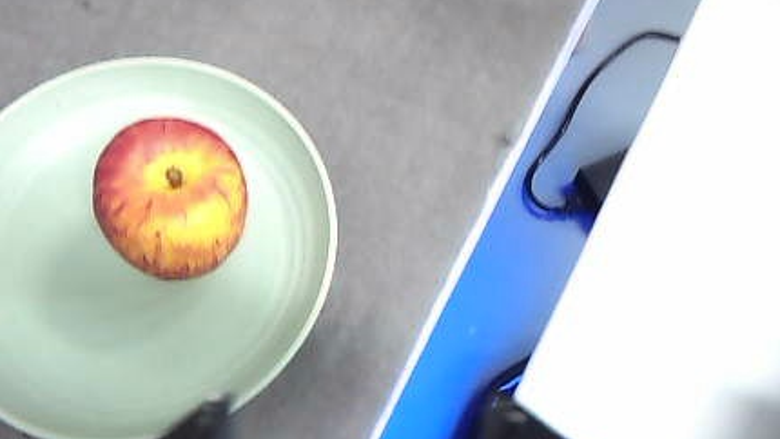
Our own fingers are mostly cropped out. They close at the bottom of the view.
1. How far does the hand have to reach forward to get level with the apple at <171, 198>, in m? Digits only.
0.229
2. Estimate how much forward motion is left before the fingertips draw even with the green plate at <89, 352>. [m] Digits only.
0.247
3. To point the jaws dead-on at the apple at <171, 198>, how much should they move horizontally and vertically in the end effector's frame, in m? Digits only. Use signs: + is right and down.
[-0.082, 0.031]
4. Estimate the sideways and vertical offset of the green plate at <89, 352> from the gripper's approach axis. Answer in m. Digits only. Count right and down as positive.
[-0.133, 0.115]
